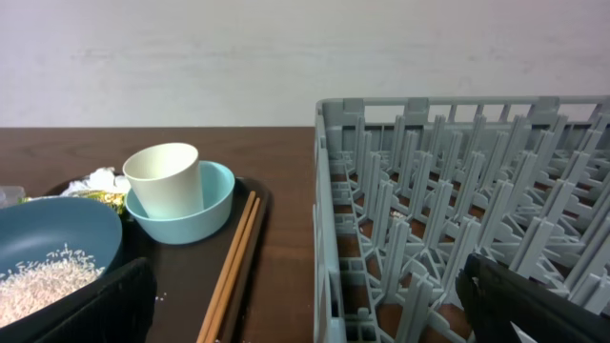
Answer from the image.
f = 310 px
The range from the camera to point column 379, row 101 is 451 mm.
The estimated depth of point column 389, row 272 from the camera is 255 mm.
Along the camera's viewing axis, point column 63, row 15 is 543 mm out.
